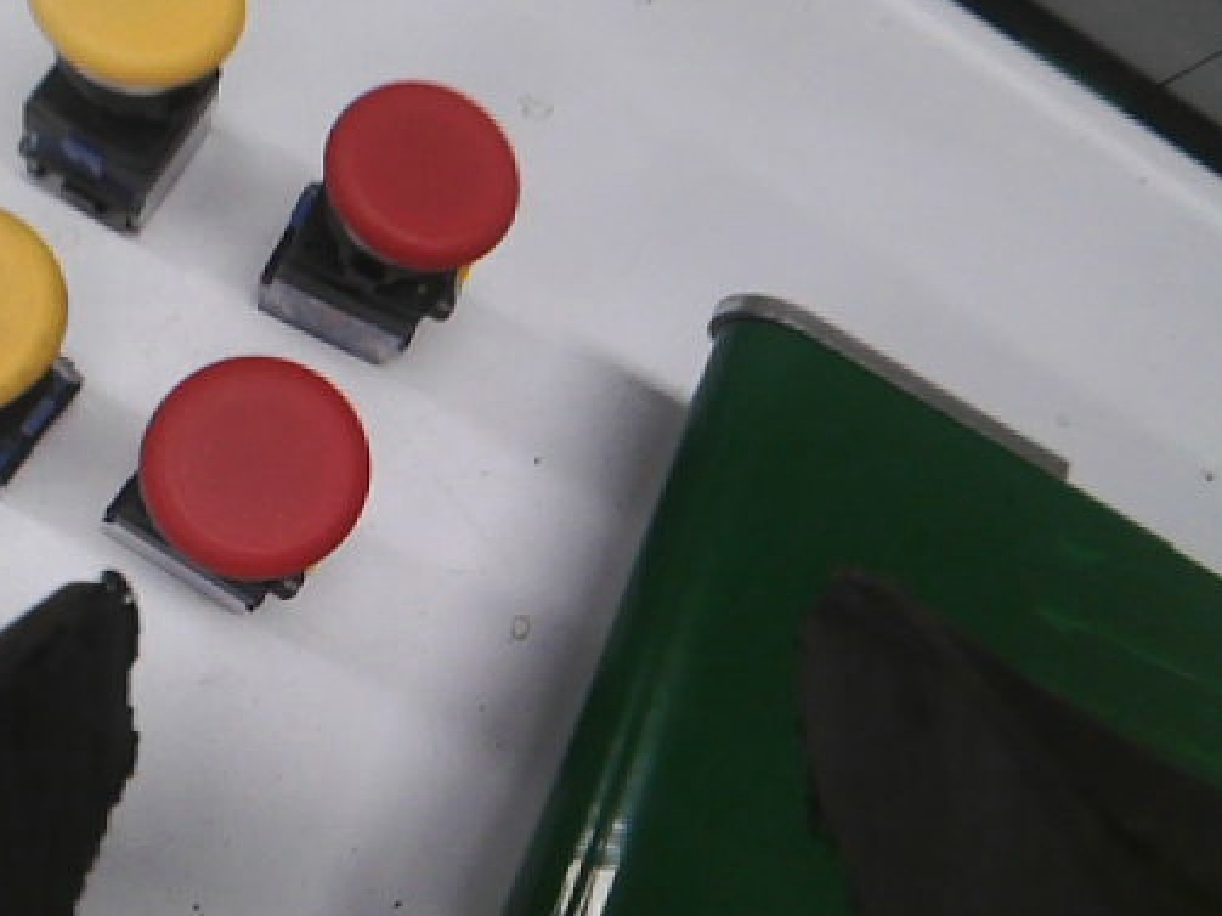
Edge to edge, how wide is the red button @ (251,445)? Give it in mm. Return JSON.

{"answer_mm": 37}

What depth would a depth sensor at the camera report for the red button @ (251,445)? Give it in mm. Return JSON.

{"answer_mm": 199}

